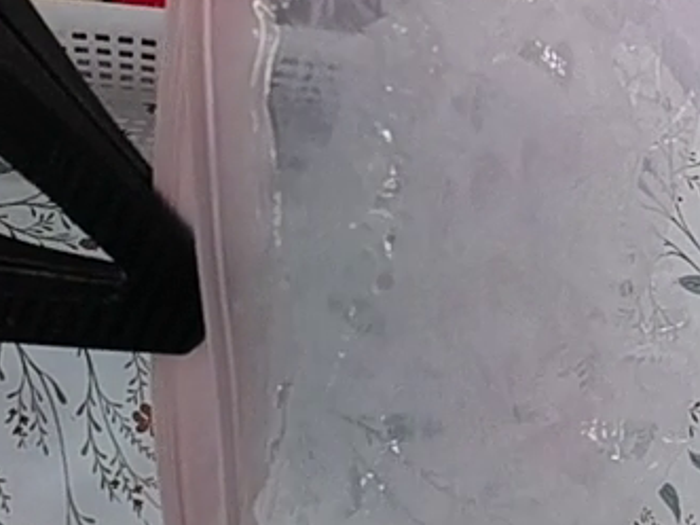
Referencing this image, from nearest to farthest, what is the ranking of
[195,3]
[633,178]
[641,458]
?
[195,3] → [641,458] → [633,178]

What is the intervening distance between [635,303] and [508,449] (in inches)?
5.15

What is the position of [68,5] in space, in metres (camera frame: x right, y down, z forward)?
(-0.112, -0.104, 0.262)

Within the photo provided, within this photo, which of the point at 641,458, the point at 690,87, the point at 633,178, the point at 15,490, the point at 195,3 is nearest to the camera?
the point at 195,3

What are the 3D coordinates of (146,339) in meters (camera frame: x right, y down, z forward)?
(-0.031, 0.012, 0.108)

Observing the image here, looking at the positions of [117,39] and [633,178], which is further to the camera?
[633,178]

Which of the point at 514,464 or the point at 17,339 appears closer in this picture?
the point at 17,339

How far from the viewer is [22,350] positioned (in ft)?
0.976

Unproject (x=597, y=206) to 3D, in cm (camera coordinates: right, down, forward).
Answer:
(15.4, -3.5, 43.0)

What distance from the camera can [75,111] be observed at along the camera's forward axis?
96mm

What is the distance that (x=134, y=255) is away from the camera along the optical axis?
0.333 ft

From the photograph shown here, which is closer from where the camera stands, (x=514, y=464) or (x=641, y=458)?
(x=514, y=464)

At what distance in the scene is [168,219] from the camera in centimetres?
10.2

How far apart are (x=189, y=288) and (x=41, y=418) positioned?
221 millimetres

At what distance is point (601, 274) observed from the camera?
1.343ft

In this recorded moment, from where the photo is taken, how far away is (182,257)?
0.104 metres

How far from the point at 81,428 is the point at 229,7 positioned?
24.4 cm

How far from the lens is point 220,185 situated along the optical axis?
0.103 metres

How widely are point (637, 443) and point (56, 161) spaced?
1.168ft

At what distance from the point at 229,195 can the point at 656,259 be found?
0.388 meters

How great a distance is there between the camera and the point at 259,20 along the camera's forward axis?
9.9 cm

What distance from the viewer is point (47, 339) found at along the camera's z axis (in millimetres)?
104
